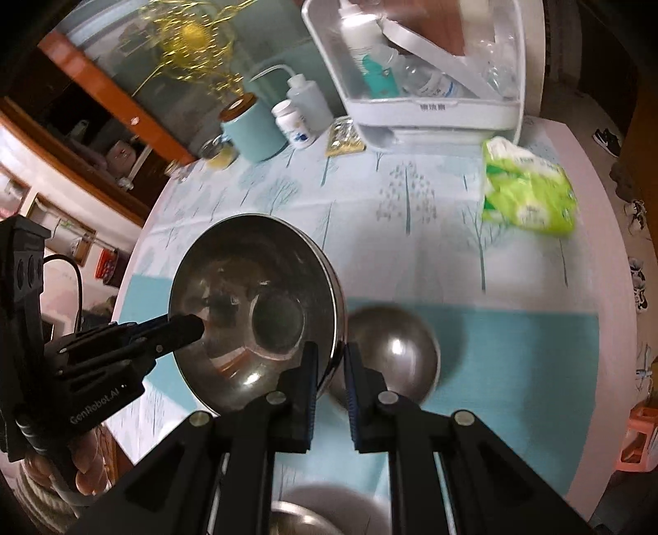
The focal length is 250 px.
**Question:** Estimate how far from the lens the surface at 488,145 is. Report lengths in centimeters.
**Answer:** Roughly 22.8 cm from the viewpoint.

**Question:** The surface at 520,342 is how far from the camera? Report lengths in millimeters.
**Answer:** About 209 mm from the camera.

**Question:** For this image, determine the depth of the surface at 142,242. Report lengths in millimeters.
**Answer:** Depth: 603 mm.

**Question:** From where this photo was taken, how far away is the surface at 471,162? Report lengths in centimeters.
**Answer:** That's 30.2 cm.

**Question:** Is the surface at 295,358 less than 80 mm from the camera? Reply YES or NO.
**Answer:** NO

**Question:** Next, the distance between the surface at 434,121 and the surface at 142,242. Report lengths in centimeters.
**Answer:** Best guess: 79.1 cm.

